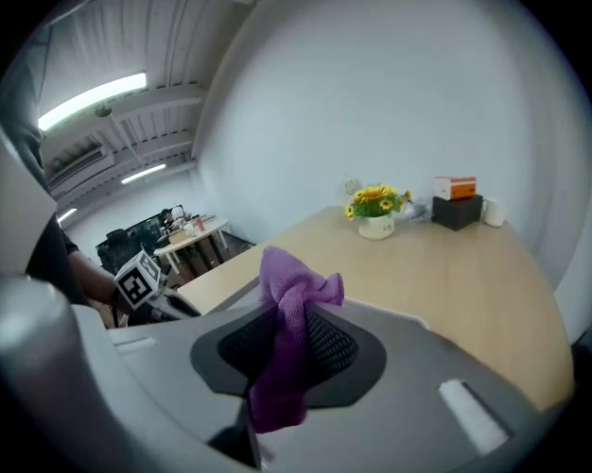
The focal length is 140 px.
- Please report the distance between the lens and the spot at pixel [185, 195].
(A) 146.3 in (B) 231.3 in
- (A)
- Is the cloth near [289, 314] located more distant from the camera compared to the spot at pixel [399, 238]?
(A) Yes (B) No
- (B)
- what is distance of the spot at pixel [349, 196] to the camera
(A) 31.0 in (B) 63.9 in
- (A)
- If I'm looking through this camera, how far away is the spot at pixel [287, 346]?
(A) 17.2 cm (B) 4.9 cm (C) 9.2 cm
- (C)
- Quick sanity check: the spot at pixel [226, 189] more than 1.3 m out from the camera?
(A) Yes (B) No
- (A)
